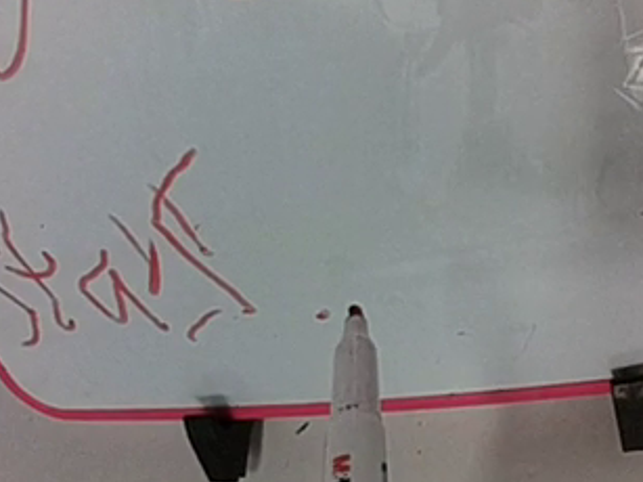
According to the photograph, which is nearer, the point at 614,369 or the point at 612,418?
the point at 614,369

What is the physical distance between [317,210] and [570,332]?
8.7 centimetres

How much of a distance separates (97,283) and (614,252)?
0.566 feet

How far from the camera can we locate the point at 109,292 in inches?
9.88

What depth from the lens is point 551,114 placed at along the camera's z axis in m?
0.174

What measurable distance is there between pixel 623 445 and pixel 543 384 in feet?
0.119

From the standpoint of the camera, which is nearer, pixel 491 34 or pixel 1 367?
pixel 491 34

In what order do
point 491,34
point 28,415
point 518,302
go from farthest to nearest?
1. point 28,415
2. point 518,302
3. point 491,34

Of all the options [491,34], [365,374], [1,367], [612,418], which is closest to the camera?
[365,374]

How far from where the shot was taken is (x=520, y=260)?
20.4 cm

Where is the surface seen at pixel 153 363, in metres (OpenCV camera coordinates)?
(-0.064, 0.047, 0.269)

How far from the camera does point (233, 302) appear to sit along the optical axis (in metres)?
0.240

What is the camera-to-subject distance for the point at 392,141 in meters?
0.190

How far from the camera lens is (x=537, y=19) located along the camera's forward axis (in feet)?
0.526

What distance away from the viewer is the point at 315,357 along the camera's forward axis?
0.247 m

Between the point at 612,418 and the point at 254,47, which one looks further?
the point at 612,418

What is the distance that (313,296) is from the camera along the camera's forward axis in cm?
23.0

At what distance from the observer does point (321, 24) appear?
17.4 centimetres

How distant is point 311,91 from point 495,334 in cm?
9.7

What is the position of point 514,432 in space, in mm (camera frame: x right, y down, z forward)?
(71, 72, 256)

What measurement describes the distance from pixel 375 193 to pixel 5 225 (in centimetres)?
13.5

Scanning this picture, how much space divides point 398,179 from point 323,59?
0.039m

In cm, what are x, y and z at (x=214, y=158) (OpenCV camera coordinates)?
(-3.1, -2.4, 20.6)
